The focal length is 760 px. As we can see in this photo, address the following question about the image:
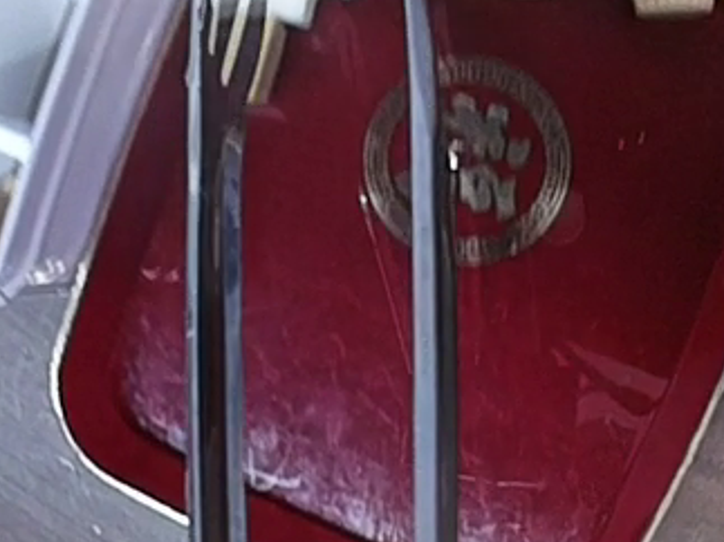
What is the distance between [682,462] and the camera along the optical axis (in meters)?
0.17

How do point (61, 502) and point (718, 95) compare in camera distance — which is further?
point (61, 502)

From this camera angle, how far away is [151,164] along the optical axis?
205 mm

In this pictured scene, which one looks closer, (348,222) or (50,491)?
(348,222)

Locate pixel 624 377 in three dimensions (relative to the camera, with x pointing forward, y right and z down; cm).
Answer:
(19.4, 7.0, 2.8)

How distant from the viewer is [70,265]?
19.5 centimetres

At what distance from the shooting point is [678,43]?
0.19m

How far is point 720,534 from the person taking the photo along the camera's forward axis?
192 mm

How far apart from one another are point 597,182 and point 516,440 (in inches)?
2.82

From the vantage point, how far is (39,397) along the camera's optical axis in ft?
0.74

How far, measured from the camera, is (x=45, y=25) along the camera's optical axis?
7.99 inches

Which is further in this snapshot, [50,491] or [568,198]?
[50,491]

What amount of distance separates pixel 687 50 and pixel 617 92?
2.4 centimetres

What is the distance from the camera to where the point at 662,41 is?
189mm

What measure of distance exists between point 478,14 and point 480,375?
97 mm

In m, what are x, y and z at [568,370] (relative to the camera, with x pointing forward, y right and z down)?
(0.196, 0.055, 0.026)

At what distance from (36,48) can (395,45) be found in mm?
105

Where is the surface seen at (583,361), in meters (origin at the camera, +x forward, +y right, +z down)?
(0.196, 0.059, 0.024)

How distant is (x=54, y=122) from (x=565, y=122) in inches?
5.07

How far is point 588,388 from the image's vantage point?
0.642ft

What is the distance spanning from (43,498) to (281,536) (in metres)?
0.09
